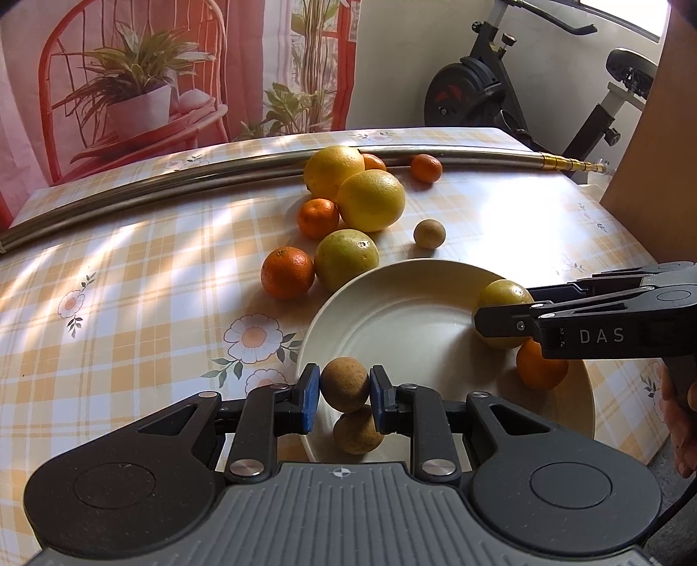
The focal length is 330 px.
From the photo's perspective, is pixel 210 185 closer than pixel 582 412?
No

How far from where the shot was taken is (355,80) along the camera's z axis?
1.200 metres

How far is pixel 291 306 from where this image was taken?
0.230 m

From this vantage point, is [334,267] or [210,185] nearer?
[334,267]

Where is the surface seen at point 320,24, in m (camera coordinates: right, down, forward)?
(-0.060, -0.733, 0.658)

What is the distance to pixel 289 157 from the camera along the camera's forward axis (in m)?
0.326

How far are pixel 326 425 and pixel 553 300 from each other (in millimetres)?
167

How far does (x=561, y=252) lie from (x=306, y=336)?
0.983 ft

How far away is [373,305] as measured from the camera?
221 millimetres

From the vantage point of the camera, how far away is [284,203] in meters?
0.311

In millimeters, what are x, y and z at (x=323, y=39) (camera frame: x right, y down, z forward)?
(-54, -708, 700)

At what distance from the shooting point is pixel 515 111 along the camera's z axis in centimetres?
87.7

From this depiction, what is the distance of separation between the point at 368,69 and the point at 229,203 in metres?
1.264

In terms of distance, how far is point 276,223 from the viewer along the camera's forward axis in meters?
0.290

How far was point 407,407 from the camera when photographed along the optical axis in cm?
10.2

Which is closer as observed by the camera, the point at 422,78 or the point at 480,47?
the point at 480,47

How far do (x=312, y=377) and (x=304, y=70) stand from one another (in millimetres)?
894

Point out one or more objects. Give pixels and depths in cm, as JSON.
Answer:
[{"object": "metal pole", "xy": [131, 196], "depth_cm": 28.3}, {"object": "exercise bike", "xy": [501, 86], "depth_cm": 87.8}, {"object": "mandarin", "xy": [539, 366], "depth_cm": 17.9}, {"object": "cream plate", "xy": [405, 318], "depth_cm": 22.4}, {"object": "citrus", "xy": [501, 296], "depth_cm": 19.3}, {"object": "small brown round fruit", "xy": [343, 382], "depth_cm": 13.6}]
